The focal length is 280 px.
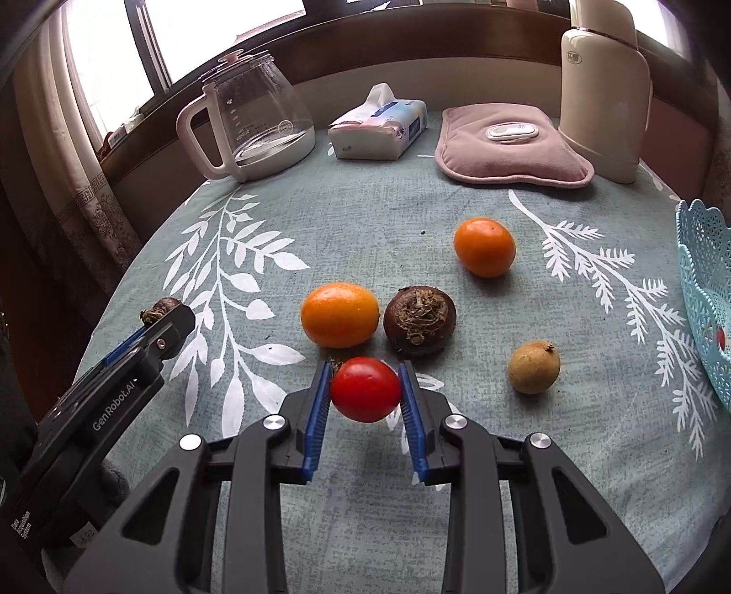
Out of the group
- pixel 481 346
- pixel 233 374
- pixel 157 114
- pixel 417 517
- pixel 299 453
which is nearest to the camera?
pixel 299 453

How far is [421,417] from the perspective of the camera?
79 mm

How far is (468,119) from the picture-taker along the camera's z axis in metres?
0.288

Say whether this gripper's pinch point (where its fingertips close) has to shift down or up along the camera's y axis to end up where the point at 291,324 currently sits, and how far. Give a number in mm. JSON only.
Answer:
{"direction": "up", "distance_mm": 20}

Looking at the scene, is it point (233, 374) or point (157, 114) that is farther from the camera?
point (157, 114)

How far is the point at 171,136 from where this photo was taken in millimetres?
512

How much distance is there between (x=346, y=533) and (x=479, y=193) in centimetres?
26.8

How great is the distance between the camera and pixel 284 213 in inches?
10.83

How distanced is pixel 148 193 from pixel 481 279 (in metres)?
0.938

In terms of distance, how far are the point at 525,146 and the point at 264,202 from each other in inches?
11.54

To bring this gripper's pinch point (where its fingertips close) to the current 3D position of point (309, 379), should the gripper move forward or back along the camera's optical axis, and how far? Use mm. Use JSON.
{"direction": "forward", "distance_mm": 30}

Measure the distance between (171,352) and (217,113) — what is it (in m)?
0.345

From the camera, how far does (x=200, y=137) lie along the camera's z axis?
52.0 centimetres

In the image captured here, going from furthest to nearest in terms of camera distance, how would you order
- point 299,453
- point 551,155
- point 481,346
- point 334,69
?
point 334,69 > point 551,155 > point 481,346 > point 299,453

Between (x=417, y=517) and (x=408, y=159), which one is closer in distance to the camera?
(x=417, y=517)

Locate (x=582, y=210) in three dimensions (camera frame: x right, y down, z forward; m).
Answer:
(0.197, -0.080, 0.185)

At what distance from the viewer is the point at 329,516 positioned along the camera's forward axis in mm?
106

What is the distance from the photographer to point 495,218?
0.669 ft

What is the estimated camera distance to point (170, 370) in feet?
0.603

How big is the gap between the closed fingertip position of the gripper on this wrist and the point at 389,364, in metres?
0.027

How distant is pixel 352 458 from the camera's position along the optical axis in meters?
0.125

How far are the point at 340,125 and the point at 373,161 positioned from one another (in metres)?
0.066

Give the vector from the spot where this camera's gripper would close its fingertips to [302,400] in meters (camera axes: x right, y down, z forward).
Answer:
(-0.022, -0.001, -0.037)

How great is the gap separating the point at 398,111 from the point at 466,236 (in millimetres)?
243

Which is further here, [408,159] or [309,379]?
[408,159]

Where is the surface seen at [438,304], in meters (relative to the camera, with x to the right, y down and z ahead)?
(0.040, 0.002, 0.145)

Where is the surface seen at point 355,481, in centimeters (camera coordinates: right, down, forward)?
(-0.4, 8.9, 11.6)
